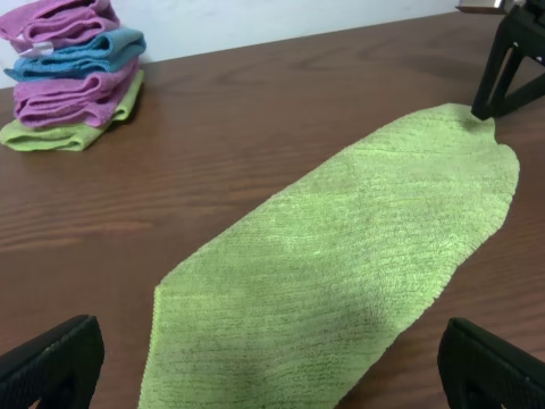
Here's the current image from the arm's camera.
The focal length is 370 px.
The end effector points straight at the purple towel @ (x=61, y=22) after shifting 22 centimetres left and 8 centimetres up.
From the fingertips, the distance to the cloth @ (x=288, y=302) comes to 16 centimetres.
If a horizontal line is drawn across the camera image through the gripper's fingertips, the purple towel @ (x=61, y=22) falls above it.
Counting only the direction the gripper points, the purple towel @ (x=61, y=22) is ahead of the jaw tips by 36 centimetres.
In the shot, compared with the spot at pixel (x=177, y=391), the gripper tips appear higher.
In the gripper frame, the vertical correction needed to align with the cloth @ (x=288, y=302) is 10 centimetres down.
